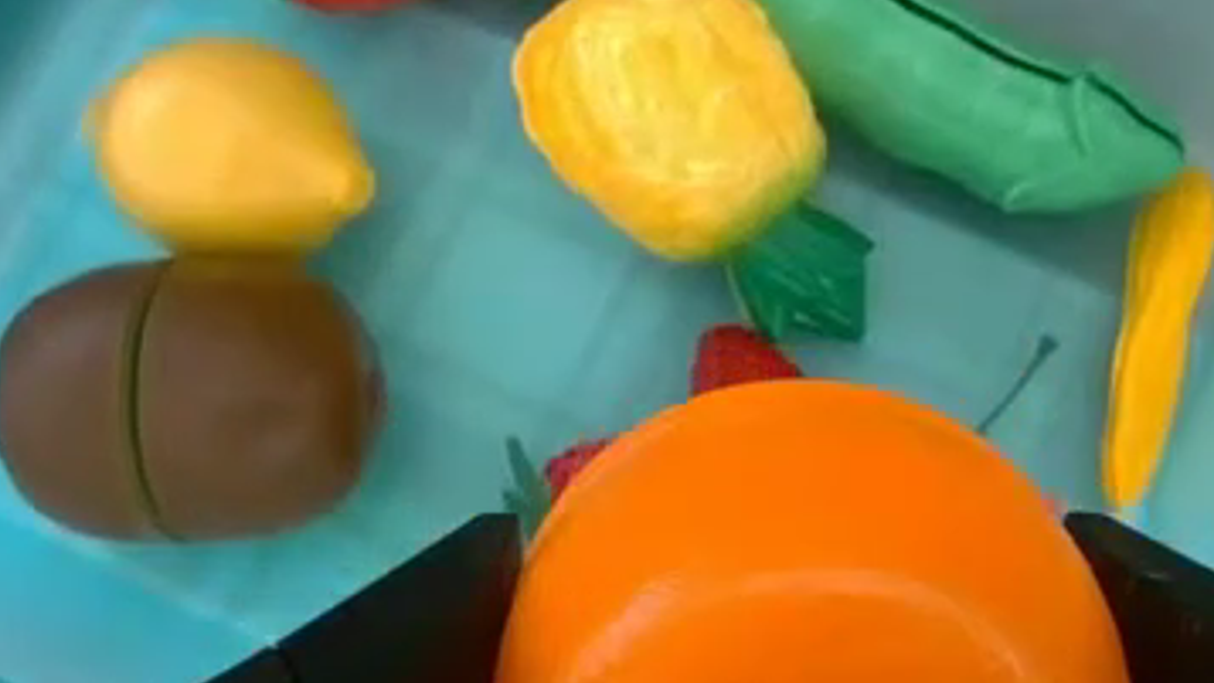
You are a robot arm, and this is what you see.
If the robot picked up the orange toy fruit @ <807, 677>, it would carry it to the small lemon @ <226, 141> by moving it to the left in the frame.
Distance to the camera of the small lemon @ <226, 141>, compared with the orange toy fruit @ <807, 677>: farther.
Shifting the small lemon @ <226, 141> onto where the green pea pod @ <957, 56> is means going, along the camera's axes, 12.8 cm right, 1.8 cm up and 1.3 cm forward.
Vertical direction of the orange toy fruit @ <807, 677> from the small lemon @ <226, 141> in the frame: down
